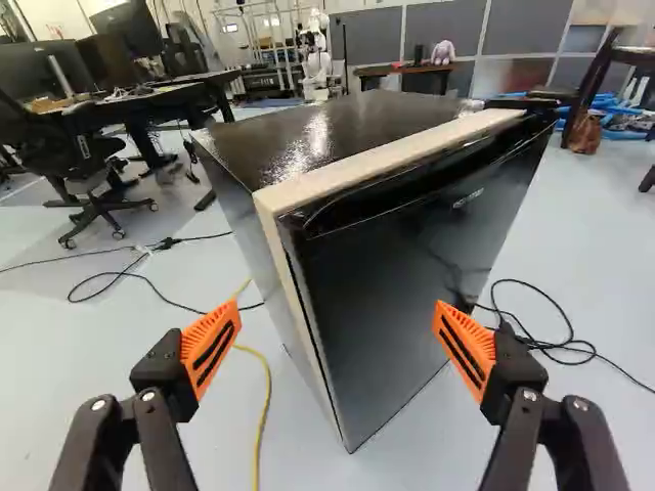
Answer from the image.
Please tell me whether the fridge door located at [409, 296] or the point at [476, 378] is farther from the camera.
The fridge door located at [409, 296].

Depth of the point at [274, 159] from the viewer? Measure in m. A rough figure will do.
~0.29 metres.

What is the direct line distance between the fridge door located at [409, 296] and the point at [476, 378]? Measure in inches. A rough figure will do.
~9 inches.

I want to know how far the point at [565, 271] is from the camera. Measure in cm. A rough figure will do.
~113 centimetres.

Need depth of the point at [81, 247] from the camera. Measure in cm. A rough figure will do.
~163 centimetres.

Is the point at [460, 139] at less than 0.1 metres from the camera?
No.

